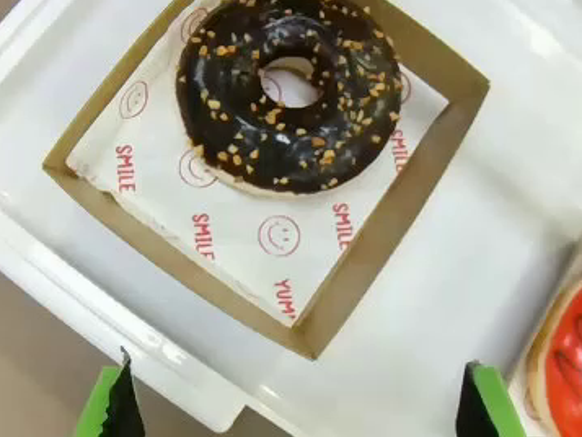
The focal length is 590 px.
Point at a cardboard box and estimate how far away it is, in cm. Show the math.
Pixel: (427, 56)
Edge pixels: (139, 38), (406, 228)
Apparent size = √((406 - 139)² + (228 - 38)²) = 328 px
Physical size ≈ 13.4 cm
Depth = focal length · physical size / apparent size = 590 · 13.4 / 328 = 24.1 cm
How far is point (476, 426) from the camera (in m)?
0.115
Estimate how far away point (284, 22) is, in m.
0.234
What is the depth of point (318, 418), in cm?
23.9
